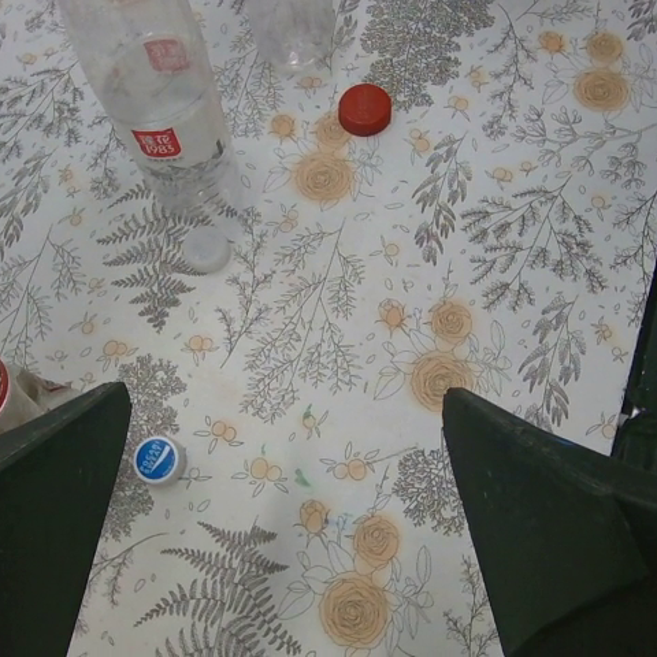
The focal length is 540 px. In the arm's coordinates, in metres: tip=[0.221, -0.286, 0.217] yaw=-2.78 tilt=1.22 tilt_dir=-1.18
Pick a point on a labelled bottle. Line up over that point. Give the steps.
Labelled bottle: pixel (143, 55)
Going straight down, the gripper lands at: (310, 470)
Offset right in the picture ≈ -0.076 m
Offset up in the picture ≈ 0.185 m
Picture right, in the arm's axes = (cos(yaw), sin(yaw)) = (cos(-2.78), sin(-2.78)) = (-0.935, -0.354)
Picture up, in the arm's axes = (-sin(yaw), cos(yaw)) = (0.354, -0.935)
Move = offset right × picture right + offset up × picture up = -0.076 × (-0.935, -0.354) + 0.185 × (0.354, -0.935) = (0.137, -0.146) m
Target = tip + move = (0.221, -0.286) + (0.137, -0.146) = (0.358, -0.432) m
Length of the move = √(0.137² + (-0.146)²) = 0.200 m
Already lined up (within 0.02 m)? 0.200 ≥ 0.02, so no
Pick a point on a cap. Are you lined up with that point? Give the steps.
Cap: pixel (364, 106)
Going straight down, the gripper lands at: (310, 470)
Offset right in the picture ≈ 0.045 m
Offset up in the picture ≈ 0.262 m
Picture right, in the arm's axes = (cos(yaw), sin(yaw)) = (cos(-2.78), sin(-2.78)) = (-0.935, -0.354)
Picture up, in the arm's axes = (-sin(yaw), cos(yaw)) = (0.354, -0.935)
Move = offset right × picture right + offset up × picture up = 0.045 × (-0.935, -0.354) + 0.262 × (0.354, -0.935) = (0.051, -0.261) m
Target = tip + move = (0.221, -0.286) + (0.051, -0.261) = (0.272, -0.547) m
Length of the move = √(0.051² + (-0.261)²) = 0.266 m
Lined up (within 0.02 m)? 0.266 ≥ 0.02, so no
